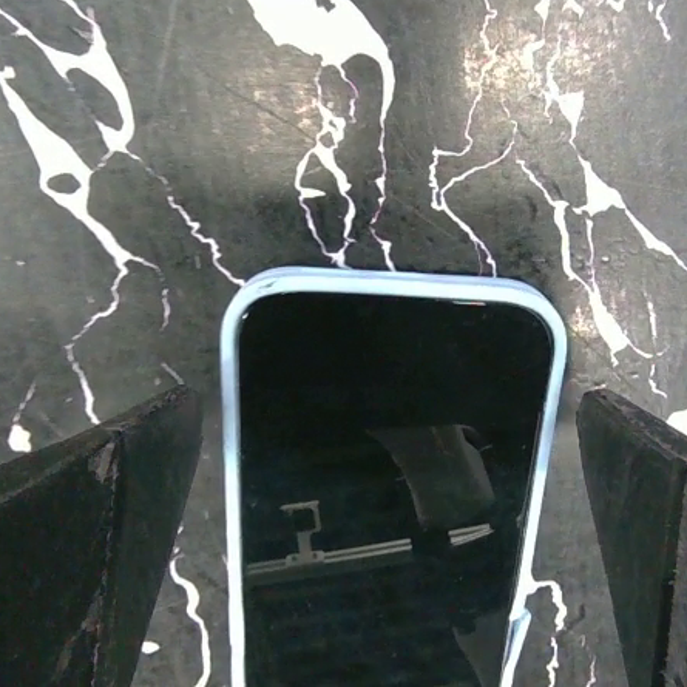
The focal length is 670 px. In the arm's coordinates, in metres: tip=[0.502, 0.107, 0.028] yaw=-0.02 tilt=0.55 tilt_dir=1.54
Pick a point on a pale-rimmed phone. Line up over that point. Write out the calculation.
Pale-rimmed phone: at (391, 369)
Spot straight below the gripper: (387, 398)
Error right in the image ≈ 0.002 m
Error up in the image ≈ 0.007 m
Image right, in the arm's axes = (cos(yaw), sin(yaw)) = (cos(-0.02), sin(-0.02)) = (1.000, -0.020)
Image up, in the arm's axes = (-sin(yaw), cos(yaw)) = (0.020, 1.000)
Move = error right * image right + error up * image up = 0.002 * (1.000, -0.020) + 0.007 * (0.020, 1.000) = (0.002, 0.007) m
Goal = tip + move = (0.502, 0.107) + (0.002, 0.007) = (0.504, 0.114) m
Length of the move = sqrt(0.002^2 + 0.007^2) = 0.007 m
Lined up already (within 0.02 m)? 0.007 < 0.02, so yes
